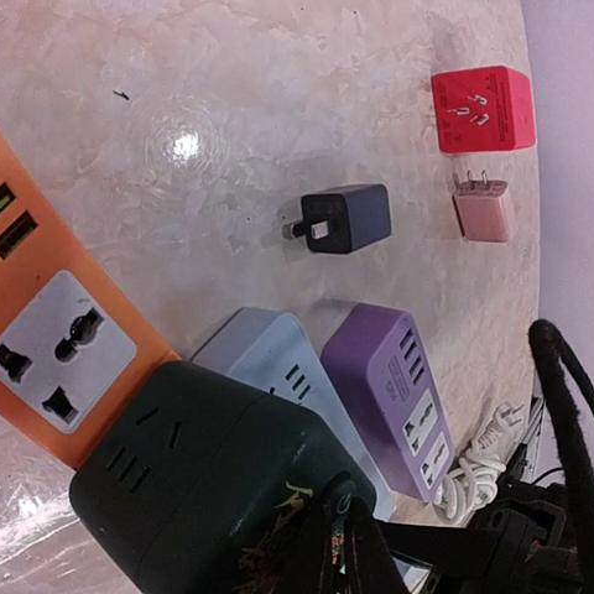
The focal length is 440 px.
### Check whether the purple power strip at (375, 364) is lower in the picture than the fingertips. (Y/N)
N.

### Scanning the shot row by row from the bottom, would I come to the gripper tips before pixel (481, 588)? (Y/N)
N.

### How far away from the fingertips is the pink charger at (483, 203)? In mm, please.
274

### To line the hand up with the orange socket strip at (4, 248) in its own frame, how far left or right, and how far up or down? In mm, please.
80 left; 61 up

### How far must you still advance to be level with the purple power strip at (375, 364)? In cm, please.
11.6

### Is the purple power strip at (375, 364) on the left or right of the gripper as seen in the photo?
right

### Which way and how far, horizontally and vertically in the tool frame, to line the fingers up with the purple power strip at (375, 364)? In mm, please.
21 right; 37 down

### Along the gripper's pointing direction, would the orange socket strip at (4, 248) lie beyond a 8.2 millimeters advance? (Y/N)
Y.

